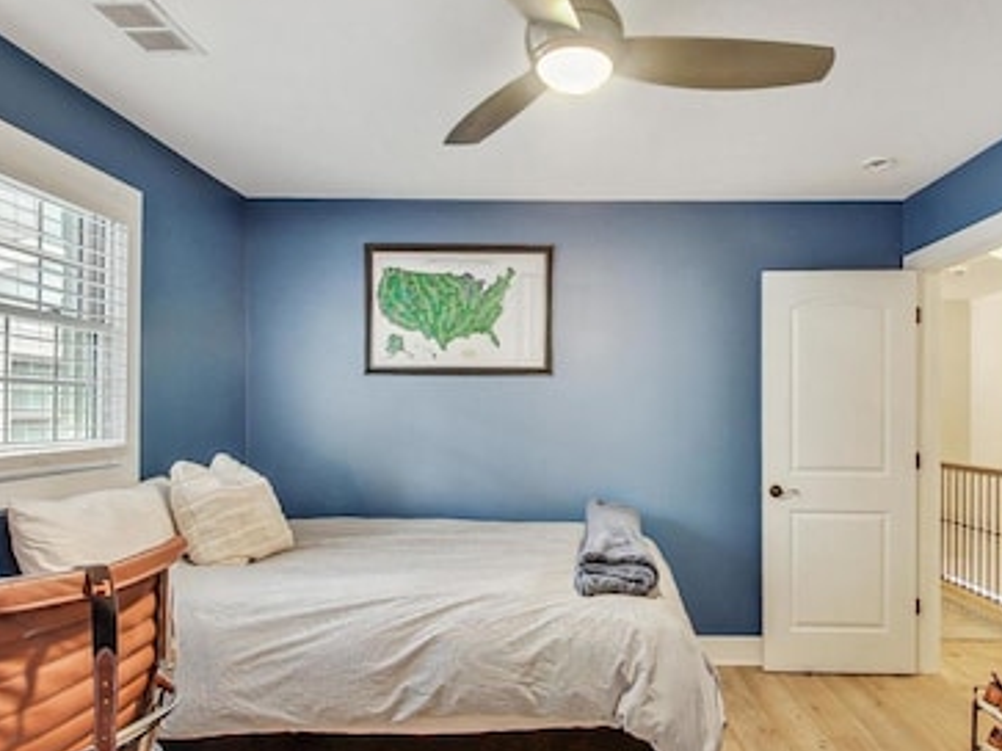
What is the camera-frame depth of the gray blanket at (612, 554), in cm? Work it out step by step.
Edges: (599, 500), (599, 596)
Physical size across the view ≈ 31.4 cm
Size in the image = 596 - 500 = 96 px
Focal length ≈ 790 px
Distance = focal length × physical size / size in the image = 790 × 31.4 / 96 = 258.4 cm
